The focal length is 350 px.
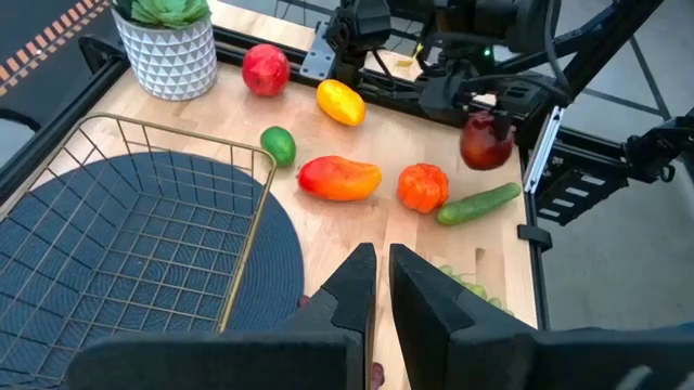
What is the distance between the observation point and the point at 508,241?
1.816 ft

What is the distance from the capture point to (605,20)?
483 mm

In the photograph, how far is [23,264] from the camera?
0.40 metres

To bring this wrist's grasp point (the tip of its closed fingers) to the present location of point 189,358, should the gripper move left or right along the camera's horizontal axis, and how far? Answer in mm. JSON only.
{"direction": "left", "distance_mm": 26}

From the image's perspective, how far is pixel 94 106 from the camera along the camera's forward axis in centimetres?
54.2

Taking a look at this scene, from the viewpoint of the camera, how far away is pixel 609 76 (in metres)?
2.46

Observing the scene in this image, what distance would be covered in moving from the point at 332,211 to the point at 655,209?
2.08m

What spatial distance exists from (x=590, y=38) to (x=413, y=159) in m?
0.31

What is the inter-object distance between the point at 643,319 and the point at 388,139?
1.55 m

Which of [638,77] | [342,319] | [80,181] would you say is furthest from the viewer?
[638,77]

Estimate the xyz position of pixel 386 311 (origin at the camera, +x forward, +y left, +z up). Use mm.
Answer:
(456, -48, -147)

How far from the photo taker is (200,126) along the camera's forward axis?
56.2cm

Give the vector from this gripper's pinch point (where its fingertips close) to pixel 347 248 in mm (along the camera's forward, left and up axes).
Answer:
(386, 13, -52)

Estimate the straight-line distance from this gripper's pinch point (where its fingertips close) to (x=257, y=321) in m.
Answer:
0.36

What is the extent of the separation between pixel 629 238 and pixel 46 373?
212.7 cm

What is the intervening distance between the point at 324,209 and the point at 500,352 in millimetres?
483

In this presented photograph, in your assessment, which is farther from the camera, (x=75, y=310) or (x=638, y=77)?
(x=638, y=77)

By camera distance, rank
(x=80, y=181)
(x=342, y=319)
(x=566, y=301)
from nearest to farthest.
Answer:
1. (x=342, y=319)
2. (x=80, y=181)
3. (x=566, y=301)

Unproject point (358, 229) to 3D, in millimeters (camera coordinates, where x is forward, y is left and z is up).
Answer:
(515, -12, -45)

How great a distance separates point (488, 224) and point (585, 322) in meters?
1.19

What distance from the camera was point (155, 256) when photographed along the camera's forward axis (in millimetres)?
437

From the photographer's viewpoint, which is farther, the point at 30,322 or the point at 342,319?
the point at 30,322

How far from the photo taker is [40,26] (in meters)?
1.72

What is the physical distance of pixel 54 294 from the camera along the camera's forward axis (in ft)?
1.28

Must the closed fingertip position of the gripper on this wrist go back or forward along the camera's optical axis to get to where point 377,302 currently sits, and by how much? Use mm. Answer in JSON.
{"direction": "forward", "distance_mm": 352}

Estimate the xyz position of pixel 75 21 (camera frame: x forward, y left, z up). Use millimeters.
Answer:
(1788, 1413, 912)
